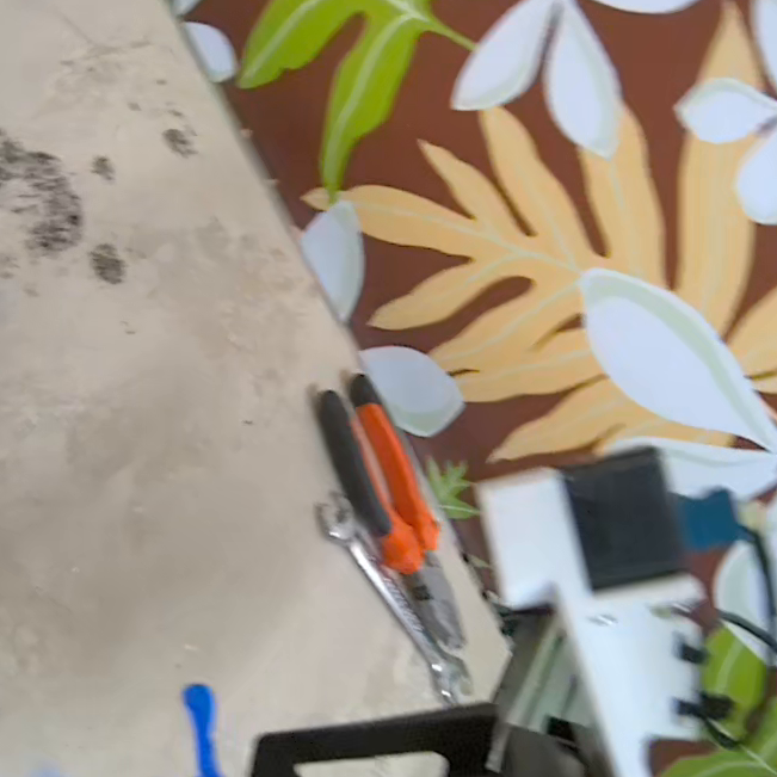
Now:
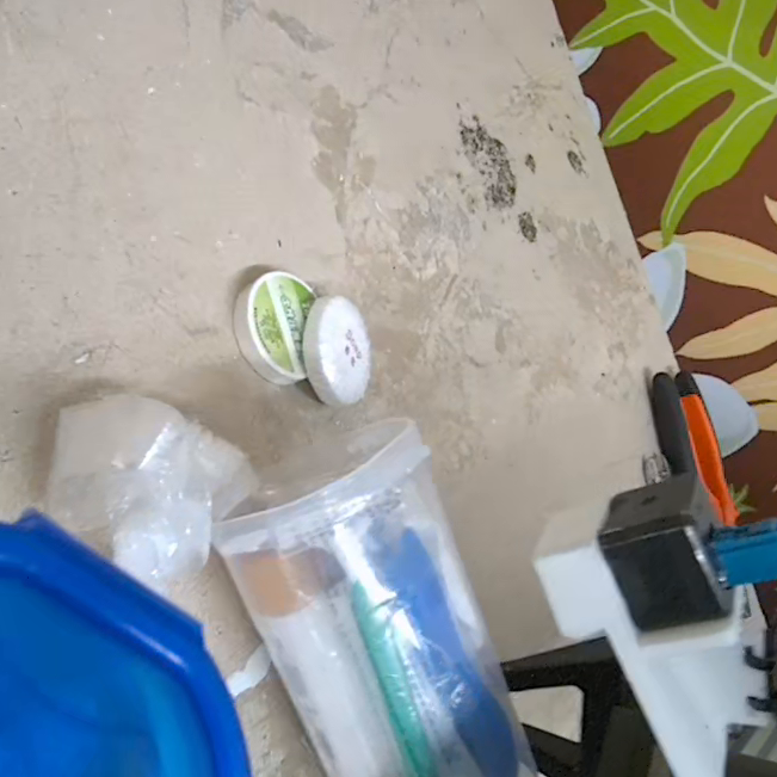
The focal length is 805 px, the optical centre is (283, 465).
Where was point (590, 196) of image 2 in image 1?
[207, 183]
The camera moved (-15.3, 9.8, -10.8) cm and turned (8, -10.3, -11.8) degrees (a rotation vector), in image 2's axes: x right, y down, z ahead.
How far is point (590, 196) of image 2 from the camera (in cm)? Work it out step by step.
Same point in image 1: (207, 183)
Lens distortion: small, but non-square pixels can throw off triangulation
Depth by eye ≈ 56.7 cm
